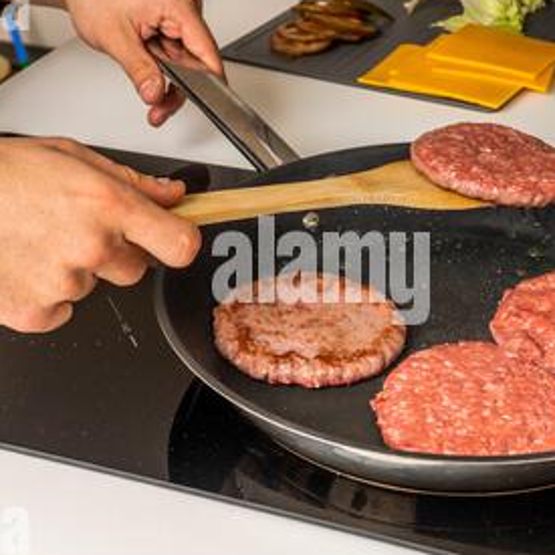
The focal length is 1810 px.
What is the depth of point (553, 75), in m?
1.208
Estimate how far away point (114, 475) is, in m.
0.831
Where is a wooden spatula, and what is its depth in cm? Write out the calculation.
Pixel: (323, 194)
Endpoints: (174, 210), (485, 202)
Apparent size = √((485 − 174)² + (210 − 202)²) = 311 px
True size ≈ 15.9 cm
Distance = focal length × true size ÷ apparent size = 1810 × 15.9 ÷ 311 = 92.5 cm
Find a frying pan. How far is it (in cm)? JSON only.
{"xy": [471, 307], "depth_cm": 95.1}
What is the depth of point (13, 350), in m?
0.914
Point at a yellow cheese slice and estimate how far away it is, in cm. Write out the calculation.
Pixel: (436, 83)
Endpoints: (372, 69), (513, 95)
Apparent size = √((513 − 372)² + (95 − 69)²) = 143 px
True size ≈ 9.5 cm
Distance = focal length × true size ÷ apparent size = 1810 × 9.5 ÷ 143 = 120.2 cm
